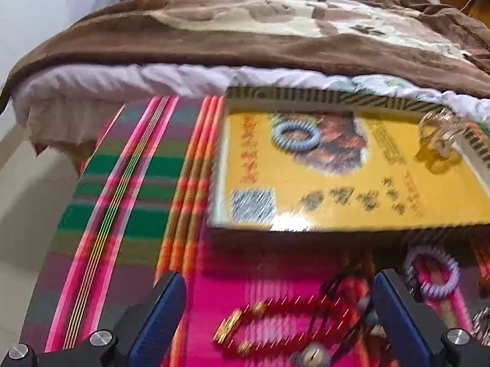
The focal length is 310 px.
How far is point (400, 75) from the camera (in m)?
0.699
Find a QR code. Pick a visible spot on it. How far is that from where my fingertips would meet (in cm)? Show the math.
Where the fingertips would meet: at (281, 272), depth ≈ 13.1 cm
QR code: at (252, 205), depth ≈ 27.6 cm
Forward = object depth - fingertip depth = 27.6 - 13.1 = 14.5 cm
Right of the fingertips ≈ -2.5 cm
Down from the fingertips ≈ -2.2 cm
Straight-line distance = sqrt(forward^2 + right^2 + down^2) = sqrt(14.5^2 + (-2.5)^2 + (-2.2)^2) = 14.9 cm
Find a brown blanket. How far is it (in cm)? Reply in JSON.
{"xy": [193, 20], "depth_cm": 77.7}
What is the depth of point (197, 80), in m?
0.573
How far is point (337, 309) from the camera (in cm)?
20.6
